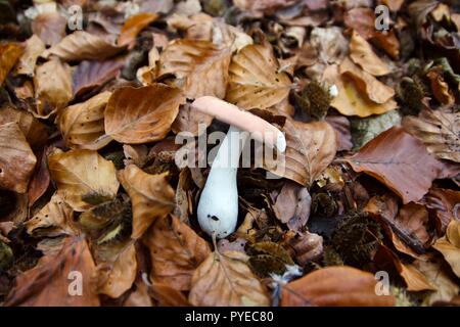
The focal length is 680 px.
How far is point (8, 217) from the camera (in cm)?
50.3
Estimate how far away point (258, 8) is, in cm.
62.5
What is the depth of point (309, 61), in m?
0.596
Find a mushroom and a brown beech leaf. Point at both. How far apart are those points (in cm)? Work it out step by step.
Mushroom: at (228, 164), depth ≈ 47.7 cm
Brown beech leaf: at (334, 289), depth ≈ 43.7 cm
Offset across the image ≈ 10.5 cm
Depth offset = 47.7 - 43.7 = 4.0 cm
Straight-line distance = sqrt(offset across the image^2 + depth offset^2) = sqrt(10.5^2 + 4.0^2) = 11.2 cm
